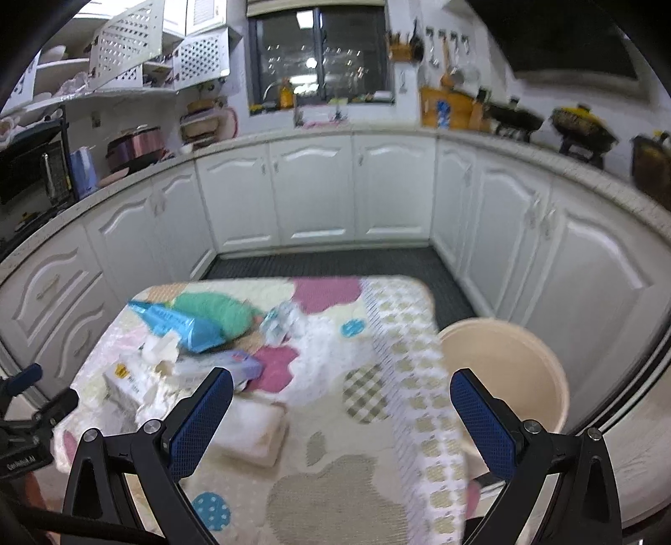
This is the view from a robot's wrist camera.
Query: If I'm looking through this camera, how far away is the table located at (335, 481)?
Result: 18.9 cm
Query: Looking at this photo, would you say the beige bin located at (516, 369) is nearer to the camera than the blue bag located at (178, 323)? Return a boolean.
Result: False
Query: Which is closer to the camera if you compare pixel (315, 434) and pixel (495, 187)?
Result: Pixel (315, 434)
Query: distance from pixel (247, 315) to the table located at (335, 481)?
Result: 22.1 cm
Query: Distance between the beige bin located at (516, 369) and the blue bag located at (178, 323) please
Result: 56.5 cm
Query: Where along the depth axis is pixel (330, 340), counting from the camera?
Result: 32.8 cm
